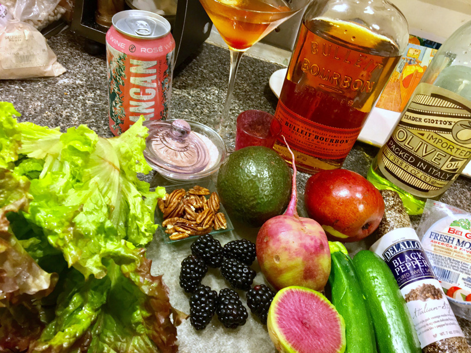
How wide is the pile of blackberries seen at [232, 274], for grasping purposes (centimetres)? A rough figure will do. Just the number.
8
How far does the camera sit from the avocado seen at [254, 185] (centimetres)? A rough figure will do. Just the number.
44
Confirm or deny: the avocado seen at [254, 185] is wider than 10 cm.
nope
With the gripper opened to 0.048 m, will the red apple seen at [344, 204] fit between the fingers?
nope
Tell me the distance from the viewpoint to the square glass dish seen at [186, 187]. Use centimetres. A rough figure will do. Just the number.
49
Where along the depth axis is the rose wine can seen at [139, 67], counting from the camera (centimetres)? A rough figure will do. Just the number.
46
